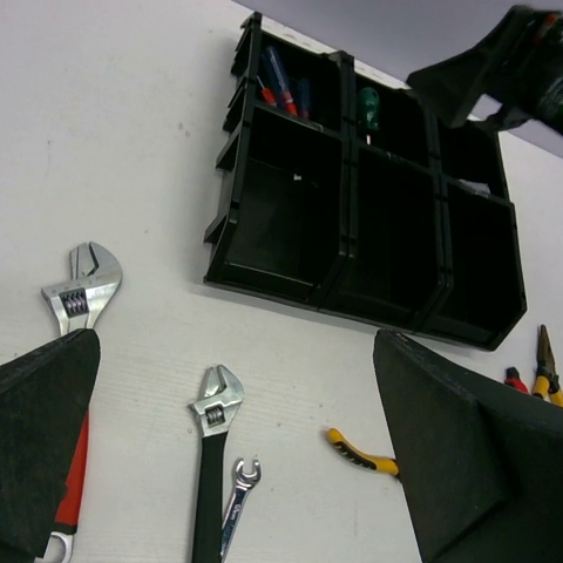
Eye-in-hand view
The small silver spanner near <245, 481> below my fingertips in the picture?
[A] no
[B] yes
B
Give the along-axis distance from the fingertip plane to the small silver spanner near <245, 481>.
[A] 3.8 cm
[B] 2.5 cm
A
